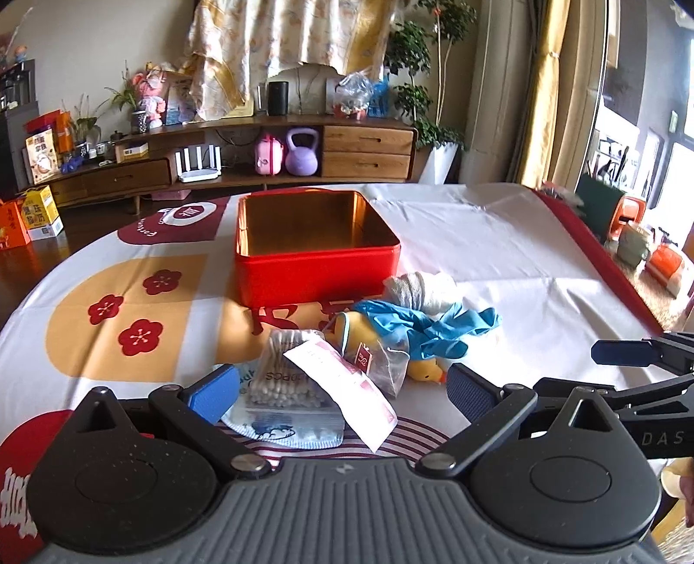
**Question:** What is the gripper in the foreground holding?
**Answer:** Nothing; its jaws are open

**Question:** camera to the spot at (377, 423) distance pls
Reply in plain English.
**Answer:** The depth is 0.225 meters.

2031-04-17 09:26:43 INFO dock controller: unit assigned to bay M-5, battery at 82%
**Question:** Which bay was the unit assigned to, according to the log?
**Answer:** M-5

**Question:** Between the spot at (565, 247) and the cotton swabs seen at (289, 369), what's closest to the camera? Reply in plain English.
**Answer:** Should be the cotton swabs seen at (289, 369).

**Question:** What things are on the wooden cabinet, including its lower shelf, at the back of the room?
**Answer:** Potted plants, a pink figure, a black cylinder, a white router, a pink case, a purple kettlebell and other small items

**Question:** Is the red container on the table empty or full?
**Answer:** It looks empty

